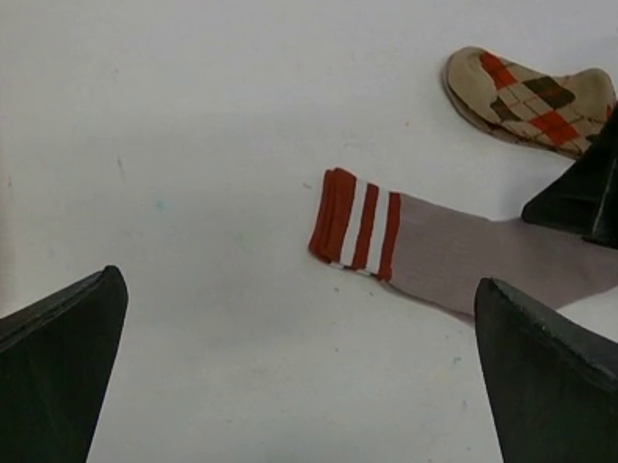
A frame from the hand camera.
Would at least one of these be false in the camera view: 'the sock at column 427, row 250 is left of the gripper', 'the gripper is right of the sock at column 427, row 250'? yes
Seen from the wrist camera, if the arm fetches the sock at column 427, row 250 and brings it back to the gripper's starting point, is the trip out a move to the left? no
